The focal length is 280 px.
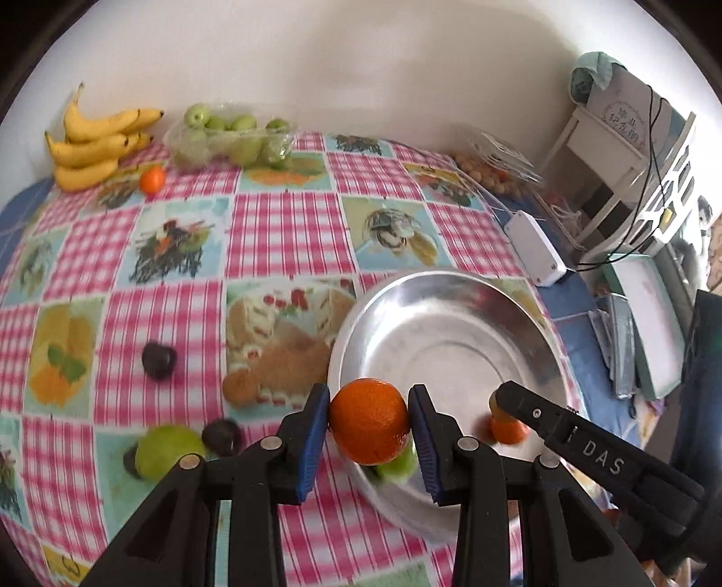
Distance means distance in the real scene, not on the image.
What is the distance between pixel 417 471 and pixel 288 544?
0.357 feet

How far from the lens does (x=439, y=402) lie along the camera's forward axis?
0.217 metres

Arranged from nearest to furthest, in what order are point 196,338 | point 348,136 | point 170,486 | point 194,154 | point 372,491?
point 170,486 → point 372,491 → point 196,338 → point 194,154 → point 348,136

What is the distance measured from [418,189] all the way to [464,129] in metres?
0.245

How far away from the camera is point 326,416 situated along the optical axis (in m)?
0.112

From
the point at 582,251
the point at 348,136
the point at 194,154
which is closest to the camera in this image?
the point at 194,154

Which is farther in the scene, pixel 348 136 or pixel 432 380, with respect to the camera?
pixel 348 136

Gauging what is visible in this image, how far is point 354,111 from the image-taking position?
384mm

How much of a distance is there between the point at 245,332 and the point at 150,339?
0.085m

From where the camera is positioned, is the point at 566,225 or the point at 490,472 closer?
the point at 490,472

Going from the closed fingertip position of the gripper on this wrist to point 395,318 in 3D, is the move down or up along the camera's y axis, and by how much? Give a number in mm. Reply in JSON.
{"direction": "up", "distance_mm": 34}

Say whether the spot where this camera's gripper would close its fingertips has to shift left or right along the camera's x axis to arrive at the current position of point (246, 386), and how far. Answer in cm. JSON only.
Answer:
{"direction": "left", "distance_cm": 7.7}

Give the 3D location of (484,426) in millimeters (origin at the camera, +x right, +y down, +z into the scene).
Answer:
(105, 96, 216)

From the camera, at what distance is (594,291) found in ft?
1.331

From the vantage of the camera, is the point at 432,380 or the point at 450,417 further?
the point at 432,380

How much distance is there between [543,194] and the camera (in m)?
0.535

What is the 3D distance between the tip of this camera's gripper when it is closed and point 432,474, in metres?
0.063

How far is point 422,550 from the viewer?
0.148m

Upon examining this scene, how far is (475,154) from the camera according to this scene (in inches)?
18.87

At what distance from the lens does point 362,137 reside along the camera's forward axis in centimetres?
42.0

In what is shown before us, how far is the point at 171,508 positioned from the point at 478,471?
0.084 meters

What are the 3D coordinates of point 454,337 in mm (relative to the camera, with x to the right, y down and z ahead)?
(84, 19, 253)

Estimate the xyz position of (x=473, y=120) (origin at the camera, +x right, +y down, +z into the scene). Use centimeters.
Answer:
(21.8, -39.9, 42.5)

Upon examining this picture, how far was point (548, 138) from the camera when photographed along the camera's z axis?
0.463 metres

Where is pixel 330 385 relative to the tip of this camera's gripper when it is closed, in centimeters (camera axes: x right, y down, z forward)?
(-2.2, 0.8, 3.8)

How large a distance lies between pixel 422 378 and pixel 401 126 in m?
0.452

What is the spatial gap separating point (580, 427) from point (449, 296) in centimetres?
18.9
